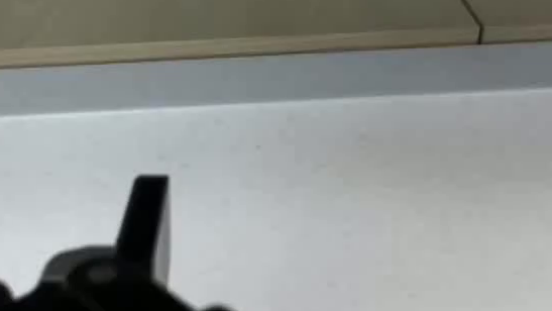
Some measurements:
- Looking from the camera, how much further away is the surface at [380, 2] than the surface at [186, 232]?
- 7.4cm
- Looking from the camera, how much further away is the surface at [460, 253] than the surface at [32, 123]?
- 7.0cm
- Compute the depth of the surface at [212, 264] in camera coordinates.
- 41.2cm
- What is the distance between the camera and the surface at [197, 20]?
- 45.5cm
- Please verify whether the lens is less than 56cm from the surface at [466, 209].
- yep
